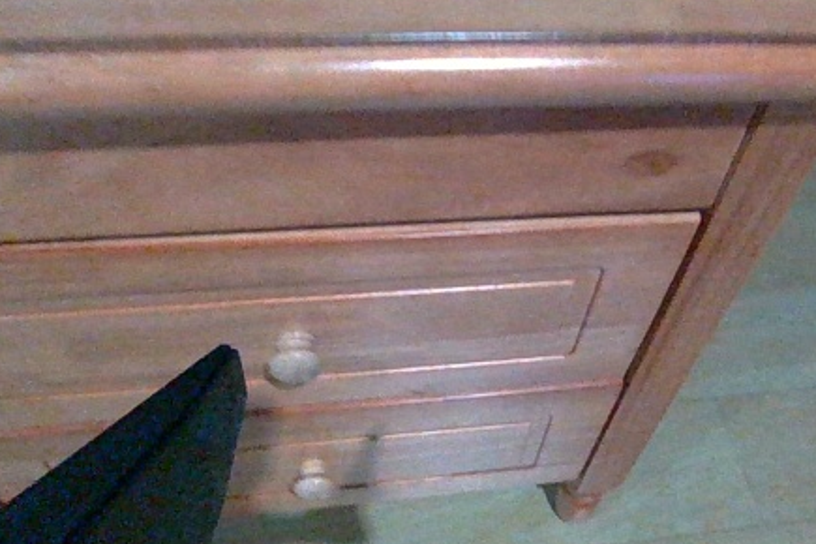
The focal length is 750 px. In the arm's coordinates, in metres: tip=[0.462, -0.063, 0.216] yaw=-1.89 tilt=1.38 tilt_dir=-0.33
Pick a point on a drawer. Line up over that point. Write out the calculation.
Drawer: pixel (14, 338)
Where the gripper would land: (503, 525)
Error right in the image ~ -0.191 m
Error up in the image ~ 0.144 m
Image right, in the arm's axes = (cos(yaw), sin(yaw)) = (cos(-1.89), sin(-1.89)) = (-0.314, -0.949)
Image up, in the arm's axes = (-sin(yaw), cos(yaw)) = (0.949, -0.314)
Move = error right * image right + error up * image up = -0.191 * (-0.314, -0.949) + 0.144 * (0.949, -0.314) = (0.197, 0.136) m
New position = tip + move = (0.462, -0.063) + (0.197, 0.136) = (0.659, 0.073) m
Length of the move = sqrt(0.197**2 + 0.136**2) = 0.239 m
Lined up before the move (within 0.02 m)? 0.239 >= 0.02, so no
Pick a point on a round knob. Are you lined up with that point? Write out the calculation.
Round knob: pixel (293, 366)
Where the gripper would land: (503, 525)
Error right in the image ~ -0.076 m
Error up in the image ~ 0.159 m
Image right, in the arm's axes = (cos(yaw), sin(yaw)) = (cos(-1.89), sin(-1.89)) = (-0.314, -0.949)
Image up, in the arm's axes = (-sin(yaw), cos(yaw)) = (0.949, -0.314)
Move = error right * image right + error up * image up = -0.076 * (-0.314, -0.949) + 0.159 * (0.949, -0.314) = (0.175, 0.022) m
New position = tip + move = (0.462, -0.063) + (0.175, 0.022) = (0.637, -0.041) m
Length of the move = sqrt(0.175**2 + 0.022**2) = 0.176 m
Lined up (within 0.02 m)? 0.176 >= 0.02, so no
